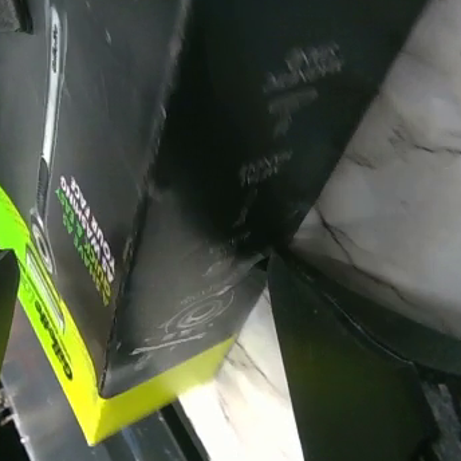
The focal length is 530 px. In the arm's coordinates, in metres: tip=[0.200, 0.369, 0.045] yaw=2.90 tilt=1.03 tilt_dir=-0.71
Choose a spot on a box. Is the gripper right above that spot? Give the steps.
Box: pixel (223, 18)
Where the gripper would land: (141, 261)
Gap right in the picture: about 0.049 m
Gap up in the picture: about 0.074 m
Picture right, in the arm's axes = (cos(yaw), sin(yaw)) = (cos(2.90), sin(2.90)) = (-0.971, 0.239)
Picture up, in the arm's axes = (-sin(yaw), cos(yaw)) = (-0.239, -0.971)
Move = gap right * picture right + gap up * picture up = 0.049 * (-0.971, 0.239) + 0.074 * (-0.239, -0.971) = (-0.065, -0.060) m
New position = tip + move = (0.200, 0.369) + (-0.065, -0.060) = (0.135, 0.309) m
Distance to move = sqrt((-0.065)^2 + (-0.060)^2) = 0.088 m
Lined up (within 0.02 m)? 0.088 >= 0.02, so no
